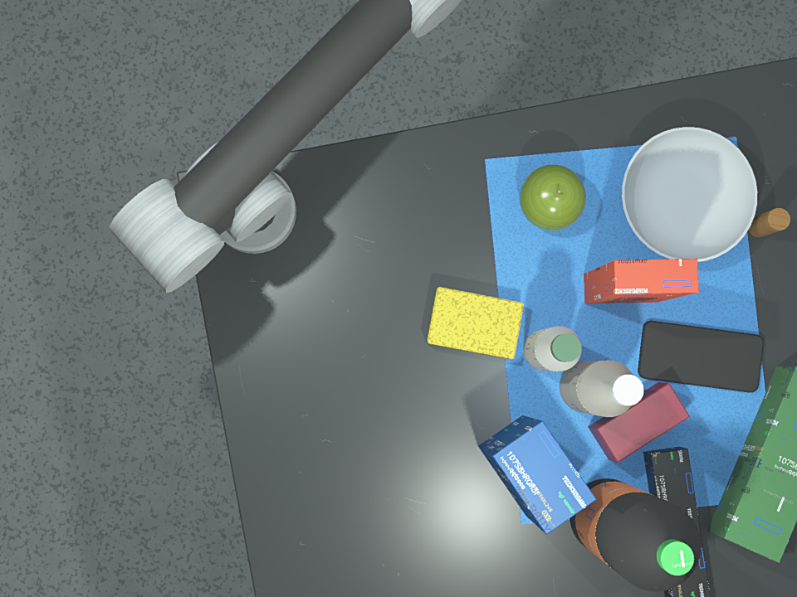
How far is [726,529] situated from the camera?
1.310 m

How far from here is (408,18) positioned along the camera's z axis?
1.187 meters

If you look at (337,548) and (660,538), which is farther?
(337,548)

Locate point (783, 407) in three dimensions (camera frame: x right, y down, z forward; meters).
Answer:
(0.433, 0.123, 1.316)

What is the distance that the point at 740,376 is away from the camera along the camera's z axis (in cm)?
137.4

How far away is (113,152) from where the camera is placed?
2014 mm

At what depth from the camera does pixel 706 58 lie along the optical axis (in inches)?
80.82

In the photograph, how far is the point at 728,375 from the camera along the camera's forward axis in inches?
54.09

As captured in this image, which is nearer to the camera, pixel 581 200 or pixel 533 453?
pixel 533 453

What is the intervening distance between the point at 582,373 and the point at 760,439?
24.2cm

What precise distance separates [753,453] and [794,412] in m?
0.066

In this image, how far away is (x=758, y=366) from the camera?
1.376 meters

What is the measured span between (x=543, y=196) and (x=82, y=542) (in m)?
1.088

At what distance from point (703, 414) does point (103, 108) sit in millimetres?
1174

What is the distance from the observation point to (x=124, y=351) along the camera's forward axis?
199.3 cm

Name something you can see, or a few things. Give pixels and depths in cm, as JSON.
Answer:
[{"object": "box", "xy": [537, 473], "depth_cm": 121.0}]

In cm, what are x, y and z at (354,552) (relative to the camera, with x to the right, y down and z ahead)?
(-5.2, 29.5, 135.9)

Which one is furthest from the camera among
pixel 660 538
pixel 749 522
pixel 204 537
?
pixel 204 537
